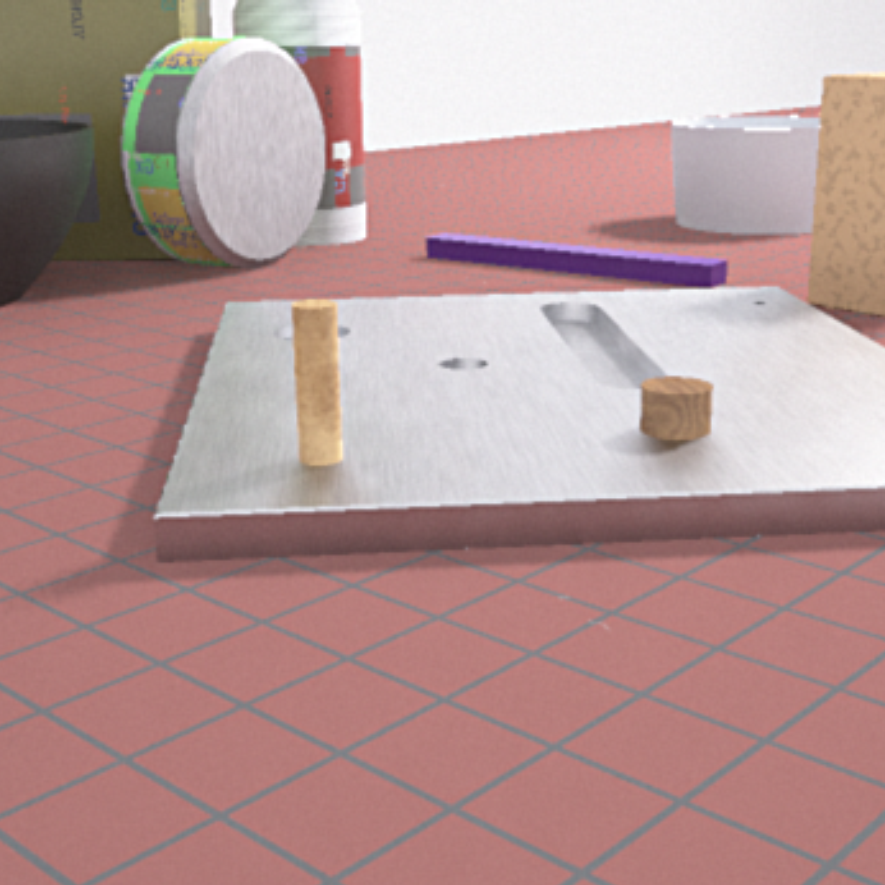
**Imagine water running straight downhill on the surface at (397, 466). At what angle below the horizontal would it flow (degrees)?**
0

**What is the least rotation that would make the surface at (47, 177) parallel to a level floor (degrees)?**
76

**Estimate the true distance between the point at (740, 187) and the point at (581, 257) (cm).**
12.3

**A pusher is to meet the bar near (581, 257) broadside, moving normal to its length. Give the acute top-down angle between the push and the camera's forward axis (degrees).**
36

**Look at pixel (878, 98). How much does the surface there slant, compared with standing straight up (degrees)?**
0

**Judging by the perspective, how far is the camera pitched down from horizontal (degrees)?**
17

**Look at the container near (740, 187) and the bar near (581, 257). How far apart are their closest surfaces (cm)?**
10.9

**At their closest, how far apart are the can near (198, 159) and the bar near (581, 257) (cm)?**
4.5

